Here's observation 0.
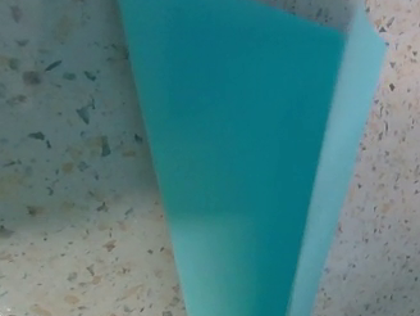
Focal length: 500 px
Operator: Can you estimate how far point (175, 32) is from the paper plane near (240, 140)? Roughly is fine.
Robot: 3 cm
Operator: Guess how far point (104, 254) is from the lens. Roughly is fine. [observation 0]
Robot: 12 cm
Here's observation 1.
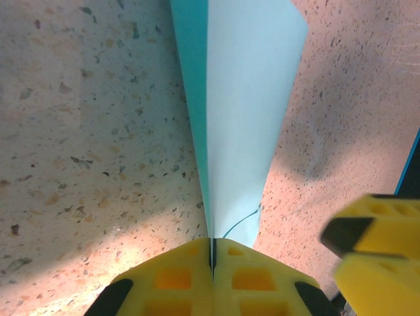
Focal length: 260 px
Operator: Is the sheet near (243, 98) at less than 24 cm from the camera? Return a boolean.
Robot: True
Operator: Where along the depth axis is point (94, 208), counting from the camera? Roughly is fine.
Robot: 9 cm
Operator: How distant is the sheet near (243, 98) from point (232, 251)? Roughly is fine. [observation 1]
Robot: 6 cm
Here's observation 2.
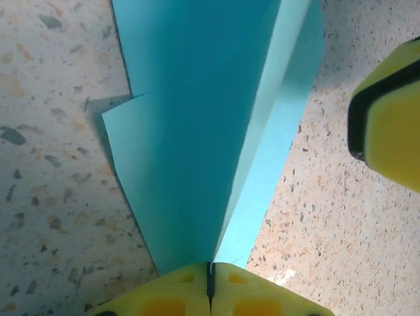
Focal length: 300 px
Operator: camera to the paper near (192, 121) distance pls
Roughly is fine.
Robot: 9 cm
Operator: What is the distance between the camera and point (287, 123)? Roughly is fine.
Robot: 13 cm
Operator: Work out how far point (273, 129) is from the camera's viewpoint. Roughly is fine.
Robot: 12 cm
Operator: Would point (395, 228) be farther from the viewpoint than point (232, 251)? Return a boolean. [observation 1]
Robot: True
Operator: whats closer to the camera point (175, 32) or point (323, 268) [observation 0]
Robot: Point (175, 32)
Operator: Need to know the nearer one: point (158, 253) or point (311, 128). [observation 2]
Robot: Point (158, 253)
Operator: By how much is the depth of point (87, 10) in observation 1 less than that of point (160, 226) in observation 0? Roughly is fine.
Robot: 6 cm
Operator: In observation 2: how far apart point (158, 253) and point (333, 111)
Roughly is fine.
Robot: 11 cm
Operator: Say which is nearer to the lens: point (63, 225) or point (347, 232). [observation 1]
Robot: Point (63, 225)
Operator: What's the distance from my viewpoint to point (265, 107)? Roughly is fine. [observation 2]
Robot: 12 cm
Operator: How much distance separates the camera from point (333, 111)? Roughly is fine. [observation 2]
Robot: 15 cm
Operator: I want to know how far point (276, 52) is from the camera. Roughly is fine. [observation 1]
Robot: 12 cm
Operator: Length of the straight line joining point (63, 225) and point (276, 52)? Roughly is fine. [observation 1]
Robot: 11 cm
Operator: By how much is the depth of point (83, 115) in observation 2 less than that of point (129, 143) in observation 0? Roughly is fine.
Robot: 5 cm
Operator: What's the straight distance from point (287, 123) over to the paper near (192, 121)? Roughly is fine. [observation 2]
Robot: 5 cm
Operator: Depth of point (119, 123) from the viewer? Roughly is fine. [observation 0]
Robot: 12 cm
